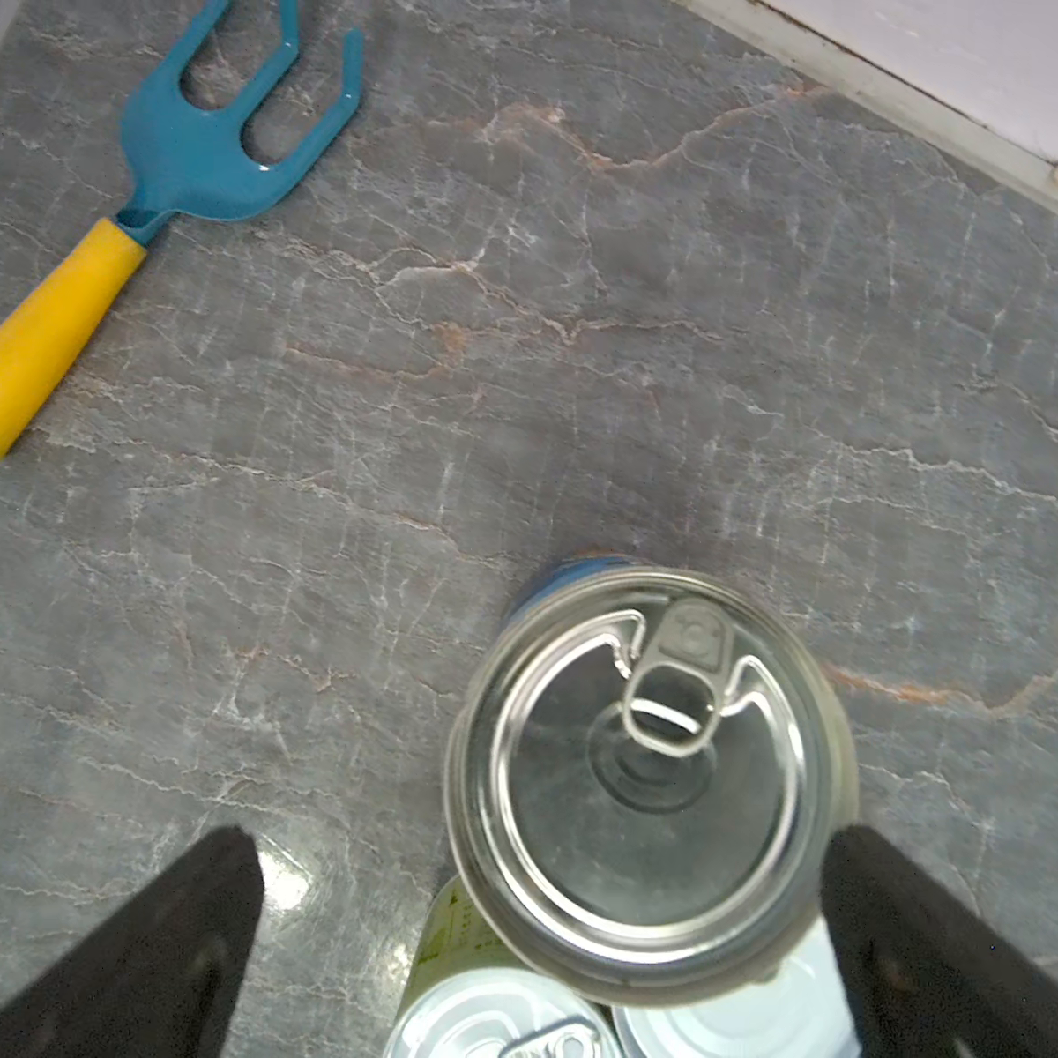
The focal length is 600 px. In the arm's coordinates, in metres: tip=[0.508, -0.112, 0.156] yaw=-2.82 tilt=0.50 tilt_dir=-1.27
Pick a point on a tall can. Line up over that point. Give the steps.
Tall can: pixel (650, 787)
Going straight down, the gripper lands at: (529, 778)
Error right in the image ≈ 0.026 m
Error up in the image ≈ -0.002 m
Image right, in the arm's axes = (cos(yaw), sin(yaw)) = (cos(-2.82), sin(-2.82)) = (-0.949, -0.316)
Image up, in the arm's axes = (-sin(yaw), cos(yaw)) = (0.316, -0.949)
Move = error right · image right + error up · image up = 0.026 · (-0.949, -0.316) + (-0.002) · (0.316, -0.949) = (-0.025, -0.006) m
Target = tip + move = (0.508, -0.112) + (-0.025, -0.006) = (0.483, -0.118) m
Distance to move = √((-0.025)² + (-0.006)²) = 0.026 m
Lined up before the move (within 0.02 m)? 0.026 ≥ 0.02, so no
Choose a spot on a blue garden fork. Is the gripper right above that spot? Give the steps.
Blue garden fork: pixel (197, 174)
Going straight down, the gripper lands at: (529, 778)
Error right in the image ≈ -0.130 m
Error up in the image ≈ 0.182 m
Image right, in the arm's axes = (cos(yaw), sin(yaw)) = (cos(-2.82), sin(-2.82)) = (-0.949, -0.316)
Image up, in the arm's axes = (-sin(yaw), cos(yaw)) = (0.316, -0.949)
Move = error right · image right + error up · image up = -0.130 · (-0.949, -0.316) + 0.182 · (0.316, -0.949) = (0.181, -0.132) m
Target = tip + move = (0.508, -0.112) + (0.181, -0.132) = (0.689, -0.244) m
Distance to move = √(0.181² + (-0.132)²) = 0.224 m
Lined up (within 0.02 m)? 0.224 ≥ 0.02, so no
